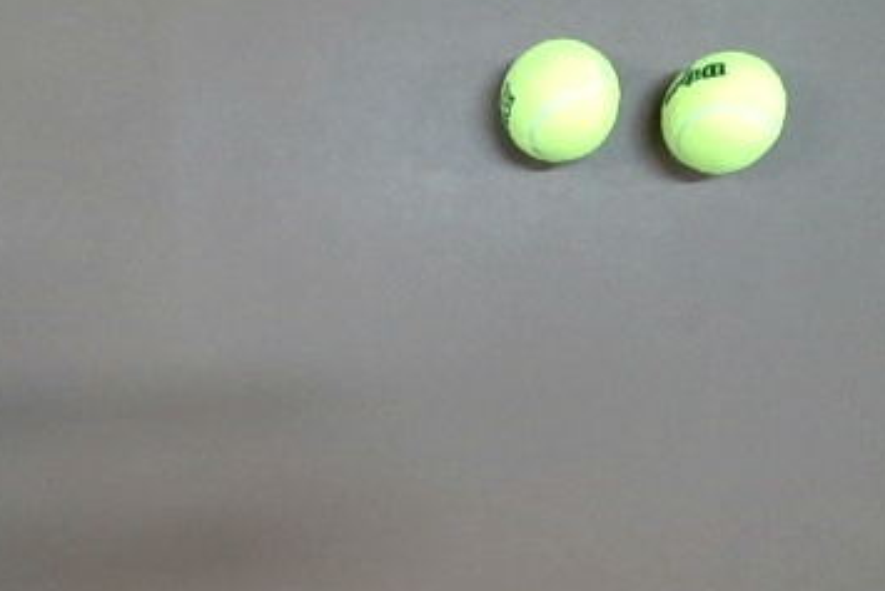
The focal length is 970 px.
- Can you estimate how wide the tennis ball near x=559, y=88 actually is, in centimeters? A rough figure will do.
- 7 cm
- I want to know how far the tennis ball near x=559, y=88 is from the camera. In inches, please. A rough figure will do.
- Somewhere near 21 in.
